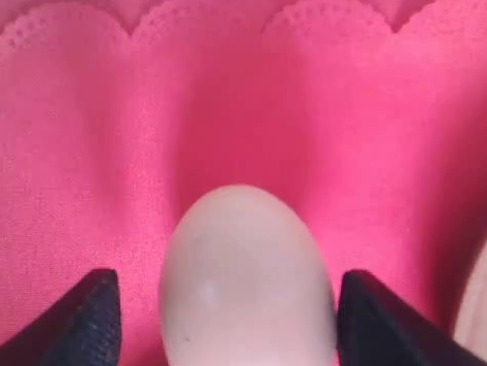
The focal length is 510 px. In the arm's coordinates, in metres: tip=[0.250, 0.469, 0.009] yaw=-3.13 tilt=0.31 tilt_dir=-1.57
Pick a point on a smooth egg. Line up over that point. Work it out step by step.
Smooth egg: at (246, 307)
Where the gripper would land: (234, 307)
Offset right in the image ≈ 0.002 m
Offset up in the image ≈ 0.005 m
Image right, in the arm's axes = (cos(yaw), sin(yaw)) = (cos(-3.13), sin(-3.13)) = (-1.000, -0.012)
Image up, in the arm's axes = (-sin(yaw), cos(yaw)) = (0.012, -1.000)
Move = offset right × image right + offset up × image up = 0.002 × (-1.000, -0.012) + 0.005 × (0.012, -1.000) = (-0.002, -0.005) m
Target = tip + move = (0.250, 0.469) + (-0.002, -0.005) = (0.248, 0.464) m
Length of the move = √((-0.002)² + (-0.005)²) = 0.005 m
Lined up already (within 0.02 m)? 0.005 < 0.02, so yes
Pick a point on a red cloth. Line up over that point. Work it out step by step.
Red cloth: at (319, 71)
Where the gripper would land: (234, 307)
Offset right in the image ≈ 0.024 m
Offset up in the image ≈ 0.059 m
Image right, in the arm's axes = (cos(yaw), sin(yaw)) = (cos(-3.13), sin(-3.13)) = (-1.000, -0.012)
Image up, in the arm's axes = (-sin(yaw), cos(yaw)) = (0.012, -1.000)
Move = offset right × image right + offset up × image up = 0.024 × (-1.000, -0.012) + 0.059 × (0.012, -1.000) = (-0.023, -0.059) m
Target = tip + move = (0.250, 0.469) + (-0.023, -0.059) = (0.227, 0.410) m
Length of the move = √((-0.023)² + (-0.059)²) = 0.063 m
Lined up already (within 0.02 m)? 0.063 ≥ 0.02, so no
